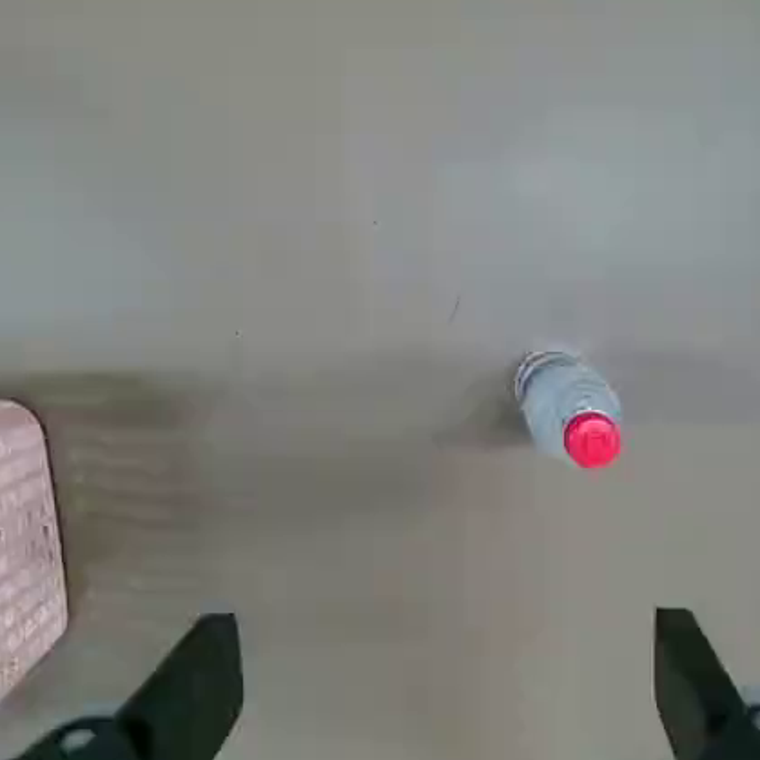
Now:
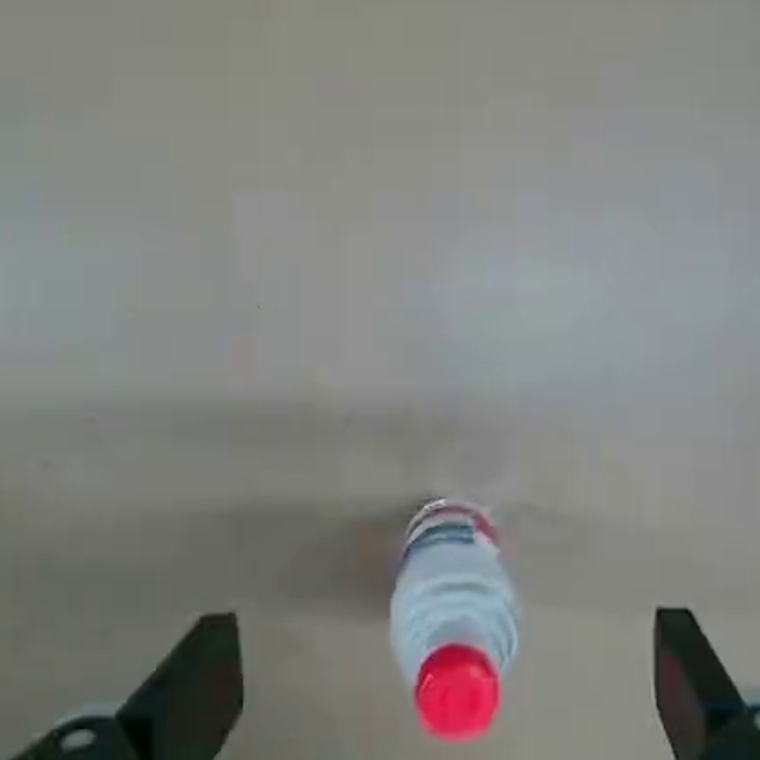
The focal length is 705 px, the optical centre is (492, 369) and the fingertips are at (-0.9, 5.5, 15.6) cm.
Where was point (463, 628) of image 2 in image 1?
[587, 403]
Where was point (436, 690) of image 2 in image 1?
[579, 436]
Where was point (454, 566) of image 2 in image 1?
[568, 377]
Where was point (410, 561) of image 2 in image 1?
[531, 384]
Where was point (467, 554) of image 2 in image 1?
[574, 371]
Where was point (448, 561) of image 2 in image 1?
[563, 374]
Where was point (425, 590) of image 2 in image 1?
[551, 391]
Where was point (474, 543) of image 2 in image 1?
[575, 367]
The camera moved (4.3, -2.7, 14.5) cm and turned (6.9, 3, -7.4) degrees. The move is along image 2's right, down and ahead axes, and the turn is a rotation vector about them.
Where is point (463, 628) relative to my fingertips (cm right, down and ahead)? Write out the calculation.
Match in image 1: (587, 403)
Lens distortion: small
With the camera's turn undone = (587, 403) rotated by (-6.9, -3, 7.4) degrees = (540, 498)
Parallax in y = 498 - 628 = -130 px
Pixels from centre = 498 - 369 = 129 px
Depth = (focal length * move down - pixels from centre * move ahead) / parallax = (705 * (-2.7) - 129 * 14.5) / (-130) = (-1903.5 - 1870.5) / (-130) = -3774 / (-130) = 29.0 cm
Right of the camera = (x - centre x) * depth / focal length = (463 - 492) * 29.0 / 705 = -1.2 cm
Down from the camera = (y - centre y) * depth / focal length = (628 - 369) * 29.0 / 705 = 10.7 cm
Offset = (right, down, depth) - fingertips = (-1.2, 10.7, 29.0) - (-0.9, 5.5, 15.6) = (-0.3, 5.2, 13.4) cm
Between the fingers? no
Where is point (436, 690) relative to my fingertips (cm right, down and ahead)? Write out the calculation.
Match in image 1: (579, 436)
Lens distortion: small
With the camera's turn undone = (579, 436) rotated by (-6.9, -3, 7.4) degrees = (528, 531)
Parallax in y = 531 - 690 = -159 px
Pixels from centre = 531 - 369 = 162 px
Depth = (focal length * move down - pixels from centre * move ahead) / parallax = (705 * (-2.7) - 162 * 14.5) / (-159) = (-1903.5 - 2349) / (-159) = -4252.5 / (-159) = 26.7 cm
Right of the camera = (x - centre x) * depth / focal length = (436 - 492) * 26.7 / 705 = -2.1 cm
Down from the camera = (y - centre y) * depth / focal length = (690 - 369) * 26.7 / 705 = 12.2 cm
Offset = (right, down, depth) - fingertips = (-2.1, 12.2, 26.7) - (-0.9, 5.5, 15.6) = (-1.2, 6.7, 11.1) cm
Between the fingers? no
